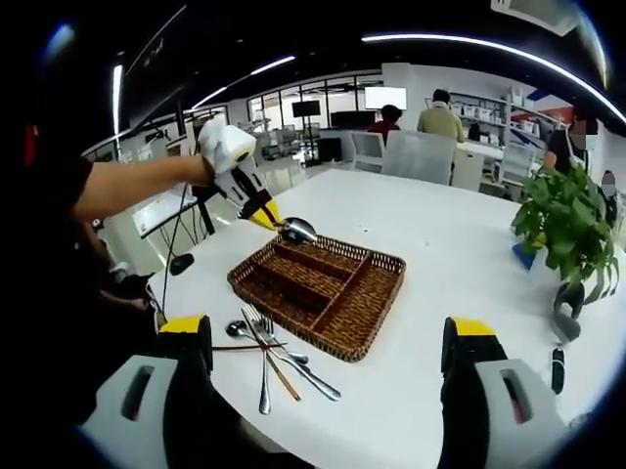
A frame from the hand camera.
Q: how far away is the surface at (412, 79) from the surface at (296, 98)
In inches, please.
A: ~137 inches
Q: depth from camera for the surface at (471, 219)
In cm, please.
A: ~65 centimeters
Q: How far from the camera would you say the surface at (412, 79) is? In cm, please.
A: ~397 centimeters
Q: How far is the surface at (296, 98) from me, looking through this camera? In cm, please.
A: ~546 centimeters
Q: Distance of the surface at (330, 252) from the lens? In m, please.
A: ~0.57 meters
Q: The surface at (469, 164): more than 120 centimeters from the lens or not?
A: yes
